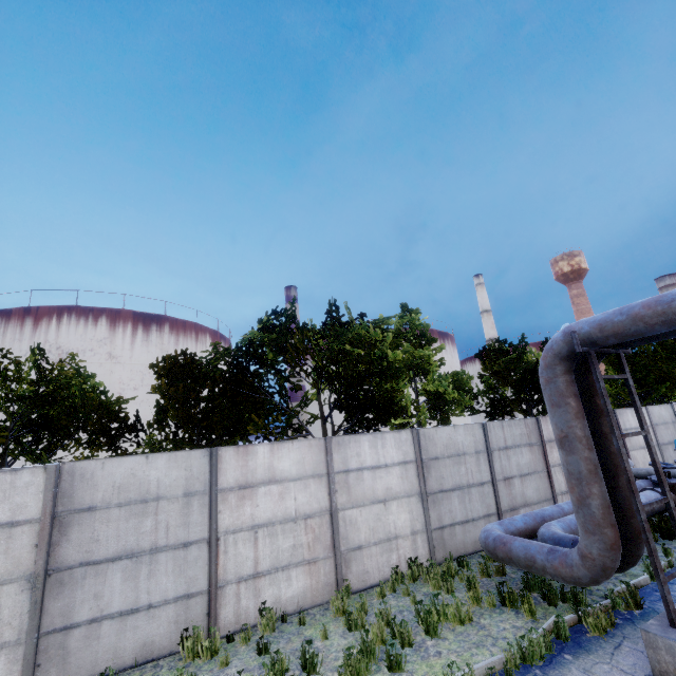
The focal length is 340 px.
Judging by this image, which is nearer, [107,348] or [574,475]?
[574,475]

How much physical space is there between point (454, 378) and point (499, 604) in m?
12.7

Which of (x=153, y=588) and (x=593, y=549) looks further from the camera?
(x=153, y=588)

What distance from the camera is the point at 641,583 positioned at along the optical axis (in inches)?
289

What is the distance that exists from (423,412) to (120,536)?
14.0 m

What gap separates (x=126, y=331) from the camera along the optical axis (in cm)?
6369

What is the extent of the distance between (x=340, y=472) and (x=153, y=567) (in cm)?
449

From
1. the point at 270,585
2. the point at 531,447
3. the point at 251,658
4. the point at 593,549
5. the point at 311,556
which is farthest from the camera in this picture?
the point at 531,447

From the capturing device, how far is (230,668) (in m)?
5.96

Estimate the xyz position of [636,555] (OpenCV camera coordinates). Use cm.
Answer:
(530, 386, 600)

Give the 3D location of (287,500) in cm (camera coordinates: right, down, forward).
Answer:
(-122, 395, 823)

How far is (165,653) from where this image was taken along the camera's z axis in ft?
21.2

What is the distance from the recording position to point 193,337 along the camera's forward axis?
73.5m

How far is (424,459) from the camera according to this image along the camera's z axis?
33.3 feet

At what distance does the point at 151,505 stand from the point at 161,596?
1701mm

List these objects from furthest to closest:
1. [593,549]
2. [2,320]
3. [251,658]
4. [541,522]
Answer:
[2,320] → [541,522] → [251,658] → [593,549]

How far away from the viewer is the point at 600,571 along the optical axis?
5.69 meters

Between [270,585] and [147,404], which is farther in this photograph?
[147,404]

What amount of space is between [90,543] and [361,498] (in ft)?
19.6

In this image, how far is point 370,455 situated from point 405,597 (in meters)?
3.26

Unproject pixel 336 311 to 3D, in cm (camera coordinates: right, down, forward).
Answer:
(-6, -101, 1273)

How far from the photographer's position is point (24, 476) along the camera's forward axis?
6152 mm

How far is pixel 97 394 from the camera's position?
1369cm
